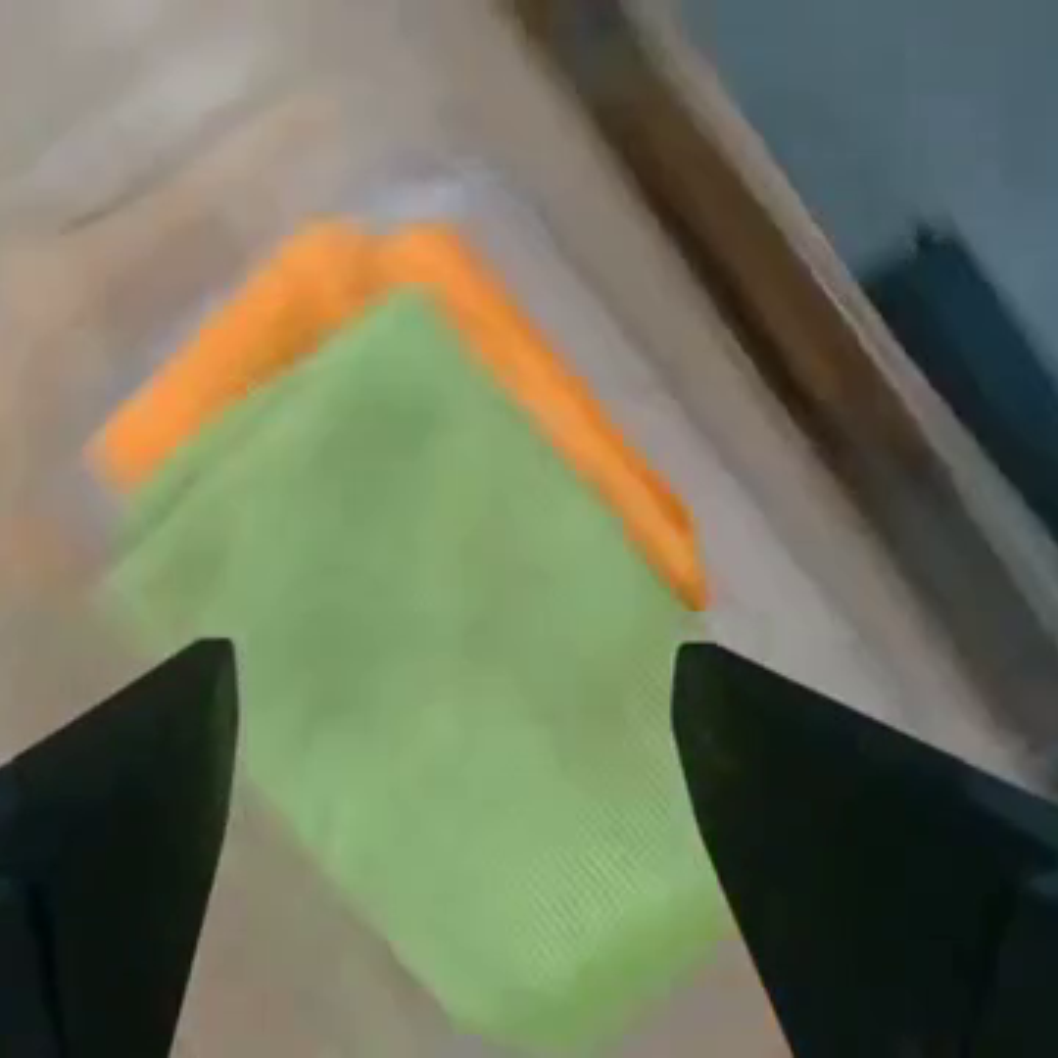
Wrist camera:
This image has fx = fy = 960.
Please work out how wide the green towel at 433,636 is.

I'd put it at 9.5 centimeters.

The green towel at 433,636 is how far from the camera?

The depth is 21.0 centimeters.

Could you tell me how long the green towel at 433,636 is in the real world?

I'd put the green towel at 433,636 at 15.9 centimeters.

